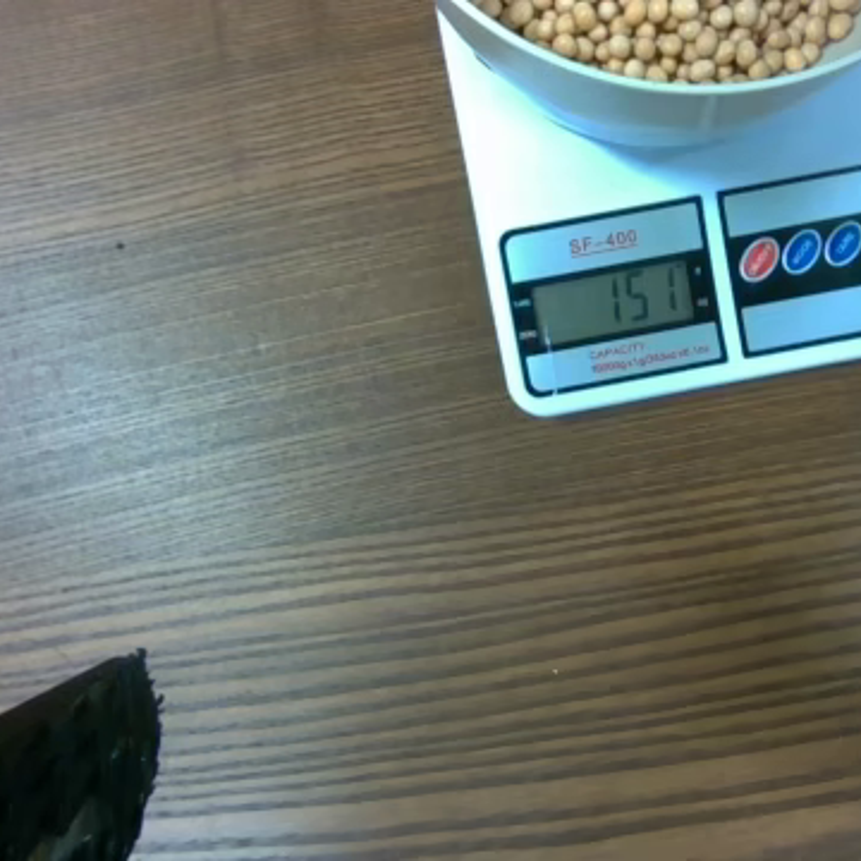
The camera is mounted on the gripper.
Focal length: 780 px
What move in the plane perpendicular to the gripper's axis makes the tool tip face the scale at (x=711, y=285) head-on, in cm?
right by 5.8 cm, then up by 0.3 cm
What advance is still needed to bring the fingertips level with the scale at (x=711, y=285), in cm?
18.2 cm
